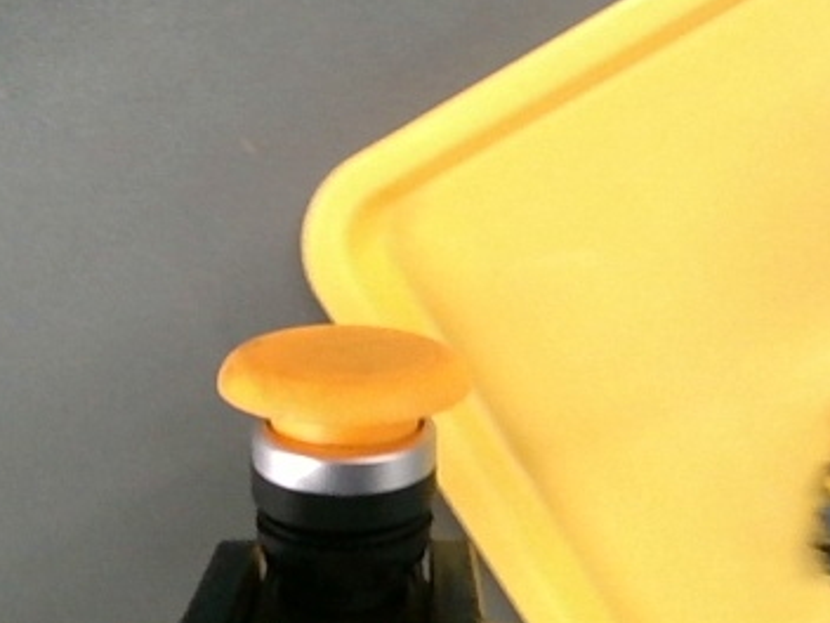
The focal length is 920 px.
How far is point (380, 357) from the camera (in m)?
0.149
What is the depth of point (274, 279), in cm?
36.0
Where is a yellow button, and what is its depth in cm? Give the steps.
Position in the image: (333, 385)
Edge pixels: (220, 387), (468, 387)
Apparent span = 468 - 220 = 248 px
Physical span ≈ 3.9 cm
Distance = focal length * physical span / apparent span = 920 * 3.9 / 248 = 14.5 cm
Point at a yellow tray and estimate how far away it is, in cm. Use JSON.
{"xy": [826, 164], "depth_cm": 32.8}
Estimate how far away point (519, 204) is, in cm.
33.9
